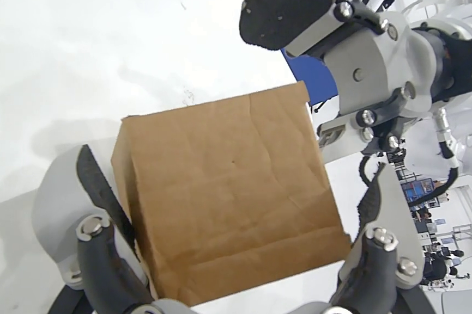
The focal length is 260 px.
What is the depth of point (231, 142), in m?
0.109
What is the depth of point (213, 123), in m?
0.109
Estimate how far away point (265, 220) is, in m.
0.106
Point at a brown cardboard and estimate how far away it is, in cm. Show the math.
Pixel: (226, 197)
Edge pixels: (201, 104), (254, 286)
Span in pixels = √((254 - 201)² + (286 - 104)²) = 190 px
Real span ≈ 7.6 cm
Depth = focal length × real span / span in pixels = 260 × 7.6 / 190 = 10.4 cm
